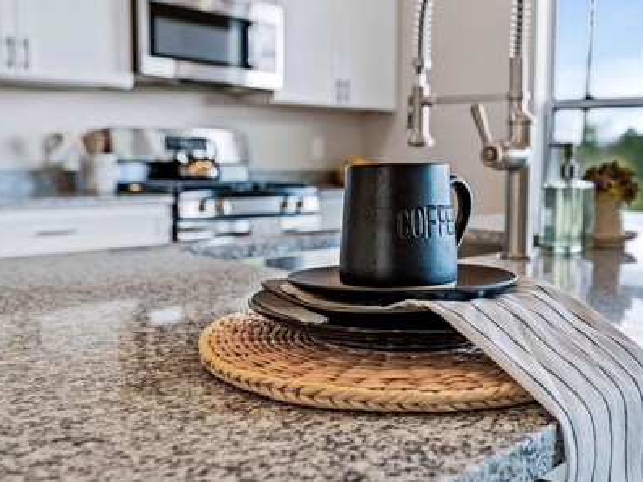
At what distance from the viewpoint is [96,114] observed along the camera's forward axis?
3600mm

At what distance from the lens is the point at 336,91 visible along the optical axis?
4125 millimetres

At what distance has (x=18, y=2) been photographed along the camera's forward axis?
297 centimetres

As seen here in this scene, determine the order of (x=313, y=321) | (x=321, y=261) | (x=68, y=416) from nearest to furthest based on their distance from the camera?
(x=68, y=416), (x=313, y=321), (x=321, y=261)

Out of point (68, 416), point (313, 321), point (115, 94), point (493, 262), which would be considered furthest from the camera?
point (115, 94)

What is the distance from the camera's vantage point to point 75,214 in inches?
116

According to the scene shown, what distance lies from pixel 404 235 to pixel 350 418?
185 mm

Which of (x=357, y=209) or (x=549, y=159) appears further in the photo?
(x=549, y=159)

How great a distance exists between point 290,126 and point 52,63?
63.4 inches

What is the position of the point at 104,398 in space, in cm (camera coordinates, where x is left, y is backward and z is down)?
(15, -52, 11)

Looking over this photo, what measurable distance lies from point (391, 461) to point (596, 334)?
26 cm

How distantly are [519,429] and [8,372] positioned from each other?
405 millimetres

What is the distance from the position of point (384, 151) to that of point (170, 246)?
10.9ft

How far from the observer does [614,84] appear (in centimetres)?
359

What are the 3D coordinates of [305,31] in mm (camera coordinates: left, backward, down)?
(85, -3943, -1153)

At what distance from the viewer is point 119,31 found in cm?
325

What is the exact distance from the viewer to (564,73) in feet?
12.6

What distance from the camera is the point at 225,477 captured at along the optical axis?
39cm

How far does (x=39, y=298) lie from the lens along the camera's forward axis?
0.92 m

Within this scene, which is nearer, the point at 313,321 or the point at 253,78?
the point at 313,321

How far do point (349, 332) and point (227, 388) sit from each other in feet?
0.37

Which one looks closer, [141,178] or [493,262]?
[493,262]

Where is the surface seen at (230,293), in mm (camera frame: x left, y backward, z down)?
(117, -946, 69)
